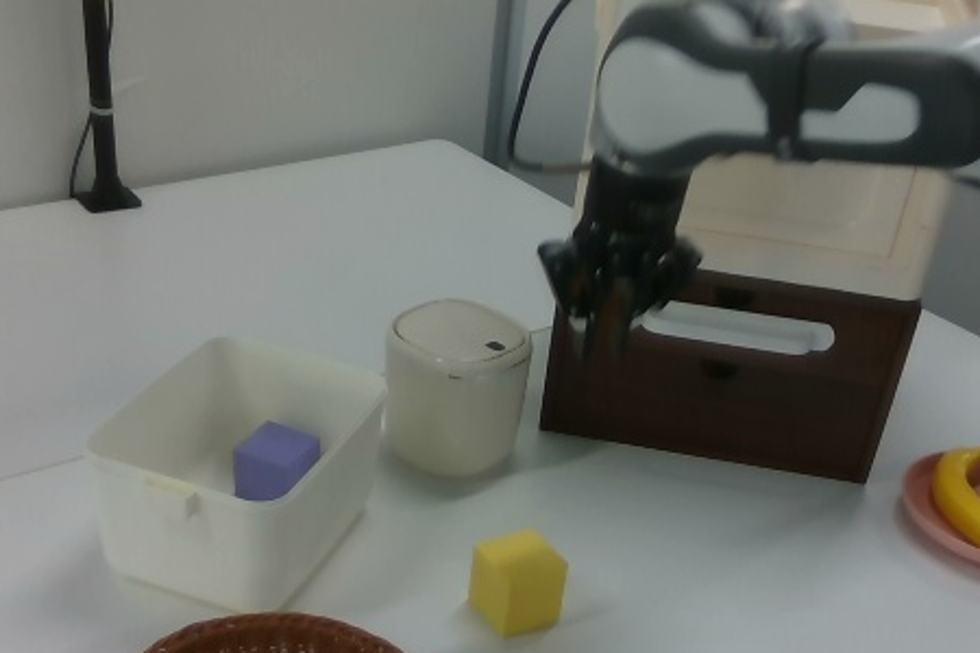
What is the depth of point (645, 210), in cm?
96.2
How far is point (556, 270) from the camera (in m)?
1.004
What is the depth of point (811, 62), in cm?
70.8
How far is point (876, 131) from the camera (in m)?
0.695
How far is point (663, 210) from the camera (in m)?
0.966
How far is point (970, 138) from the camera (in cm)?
66.7
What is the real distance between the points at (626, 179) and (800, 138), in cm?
23.5
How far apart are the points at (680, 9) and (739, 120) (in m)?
0.080
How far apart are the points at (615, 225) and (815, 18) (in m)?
0.215
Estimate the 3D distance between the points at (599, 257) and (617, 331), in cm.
9.3
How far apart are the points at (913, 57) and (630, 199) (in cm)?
30.3
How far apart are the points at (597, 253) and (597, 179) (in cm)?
6.0
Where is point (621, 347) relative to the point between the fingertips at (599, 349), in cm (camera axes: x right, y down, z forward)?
1.7, -0.1, -0.5
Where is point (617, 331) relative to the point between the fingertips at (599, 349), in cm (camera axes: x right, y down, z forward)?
1.4, -1.4, 0.0
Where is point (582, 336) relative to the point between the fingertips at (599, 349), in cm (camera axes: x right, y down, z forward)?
-1.6, -0.8, -2.3
